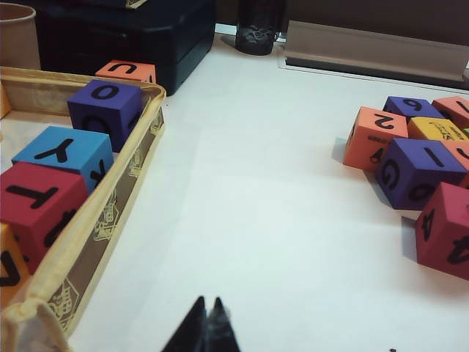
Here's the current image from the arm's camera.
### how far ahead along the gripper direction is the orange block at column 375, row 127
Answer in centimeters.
26.1 centimeters.

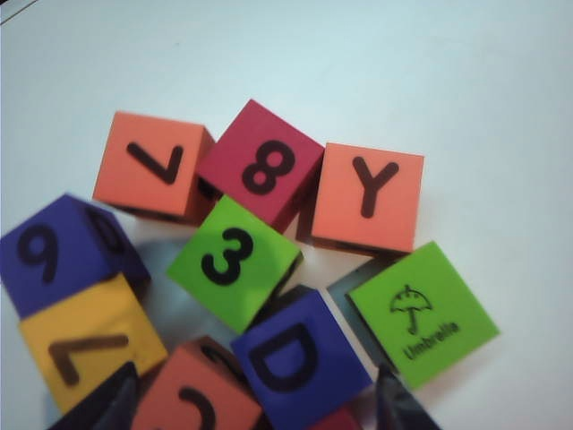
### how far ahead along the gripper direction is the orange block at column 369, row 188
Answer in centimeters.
12.2 centimeters.

